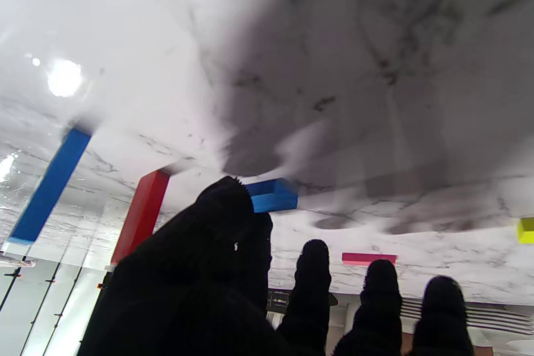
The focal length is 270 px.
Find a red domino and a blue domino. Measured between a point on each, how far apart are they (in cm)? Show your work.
Red domino: pixel (352, 258), depth ≈ 23.1 cm
Blue domino: pixel (24, 234), depth ≈ 8.7 cm
Gap across the image ≈ 14.7 cm
Depth gap = 23.1 - 8.7 = 14.4 cm
Distance = sqrt(gap across the image^2 + depth gap^2) = sqrt(14.7^2 + 14.4^2) = 20.6 cm
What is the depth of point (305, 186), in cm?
12.3
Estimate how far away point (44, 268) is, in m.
3.48
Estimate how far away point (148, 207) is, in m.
0.12
